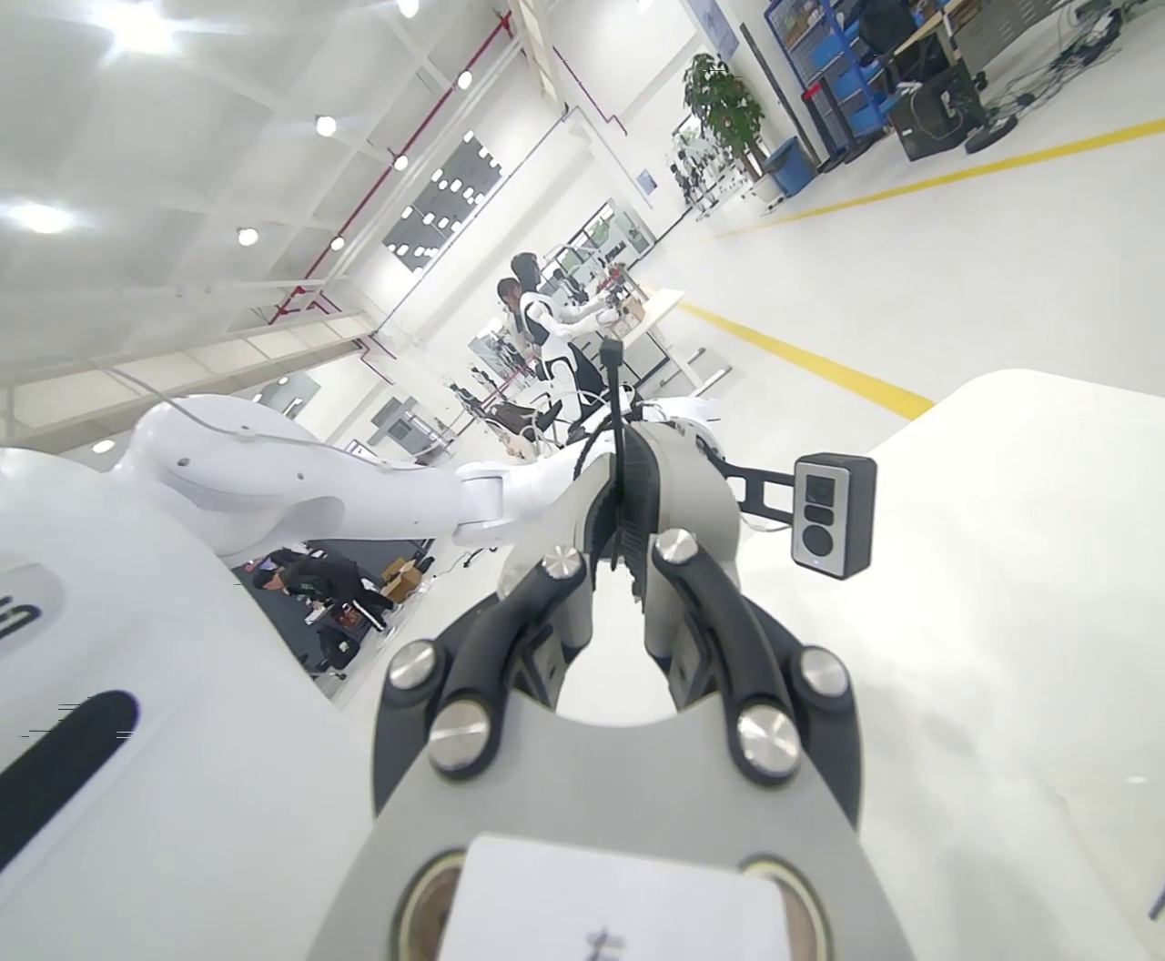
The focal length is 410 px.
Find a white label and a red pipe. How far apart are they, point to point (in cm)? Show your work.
White label: at (528, 899), depth ≈ 4.5 cm
Red pipe: at (503, 25), depth ≈ 547.0 cm
Gap across the image ≈ 596.8 cm
Depth gap = 547.0 - 4.5 = 542.5 cm
Total distance = sqrt(gap across the image^2 + depth gap^2) = sqrt(596.8^2 + 542.5^2) = 806.5 cm
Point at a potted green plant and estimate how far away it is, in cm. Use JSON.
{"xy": [717, 98], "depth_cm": 435.6}
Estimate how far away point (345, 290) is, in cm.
622.0
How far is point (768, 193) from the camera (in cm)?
486.7
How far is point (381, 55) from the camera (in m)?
4.521
